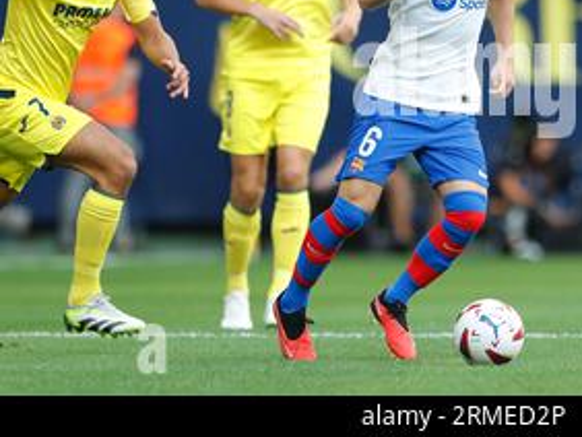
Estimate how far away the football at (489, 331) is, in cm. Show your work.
Edges: (453, 331), (525, 332)
Physical span ≈ 31.4 cm
Apparent span = √((525 - 453)² + (332 - 331)²) = 72 px
Focal length ≈ 2270 px
Distance = focal length · physical span / apparent span = 2270 · 31.4 / 72 = 990.0 cm
